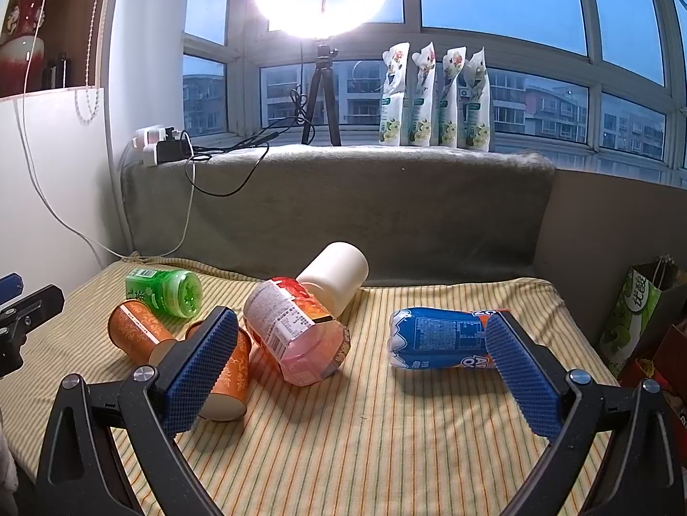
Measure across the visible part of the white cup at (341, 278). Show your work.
True size ≈ 6.8 cm
Edge pixels: (318, 255), (356, 292)
Size in the image = √((356 - 318)² + (292 - 255)²) = 53 px
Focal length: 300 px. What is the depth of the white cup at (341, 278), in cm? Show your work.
Depth = focal length · true size / size in the image = 300 · 6.8 / 53 = 38.5 cm
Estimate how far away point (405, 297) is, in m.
0.411
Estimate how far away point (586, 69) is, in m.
0.948
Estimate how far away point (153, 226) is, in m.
0.520
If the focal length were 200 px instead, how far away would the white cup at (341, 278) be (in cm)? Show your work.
Depth = focal length · true size / size in the image = 200 · 6.8 / 53 = 25.7 cm
